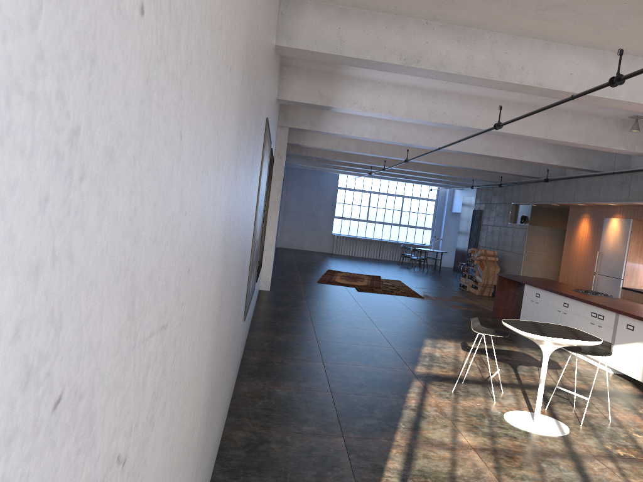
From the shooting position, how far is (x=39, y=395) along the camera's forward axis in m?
0.63

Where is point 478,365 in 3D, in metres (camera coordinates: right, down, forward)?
(1.81, 1.53, 7.57)

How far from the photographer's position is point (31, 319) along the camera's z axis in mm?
586

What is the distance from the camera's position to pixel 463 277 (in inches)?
685

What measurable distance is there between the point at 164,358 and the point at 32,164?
0.95 m

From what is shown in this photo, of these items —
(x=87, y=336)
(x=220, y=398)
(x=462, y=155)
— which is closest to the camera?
(x=87, y=336)

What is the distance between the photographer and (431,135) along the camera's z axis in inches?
468

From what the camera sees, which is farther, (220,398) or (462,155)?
(462,155)

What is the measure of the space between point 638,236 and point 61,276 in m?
12.4

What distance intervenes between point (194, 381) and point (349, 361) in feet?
16.3

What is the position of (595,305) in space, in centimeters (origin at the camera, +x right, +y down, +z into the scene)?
(377, 79, 836)

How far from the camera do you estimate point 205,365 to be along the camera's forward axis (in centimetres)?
245

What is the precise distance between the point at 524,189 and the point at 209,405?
1390 centimetres

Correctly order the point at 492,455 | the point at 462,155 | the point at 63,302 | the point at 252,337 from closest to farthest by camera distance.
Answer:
the point at 63,302 → the point at 492,455 → the point at 252,337 → the point at 462,155

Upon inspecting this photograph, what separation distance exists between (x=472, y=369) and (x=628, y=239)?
5.98 metres

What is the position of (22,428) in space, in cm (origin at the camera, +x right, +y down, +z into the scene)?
(-35, 19, 60)

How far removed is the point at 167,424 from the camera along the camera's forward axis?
5.21 feet

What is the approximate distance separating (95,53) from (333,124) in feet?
36.8

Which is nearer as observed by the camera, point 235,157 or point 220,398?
point 235,157

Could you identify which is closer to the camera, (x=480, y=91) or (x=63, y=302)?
(x=63, y=302)

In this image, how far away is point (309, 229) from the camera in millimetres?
24849

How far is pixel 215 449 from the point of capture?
371cm

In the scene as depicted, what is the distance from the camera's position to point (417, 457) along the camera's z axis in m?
4.36
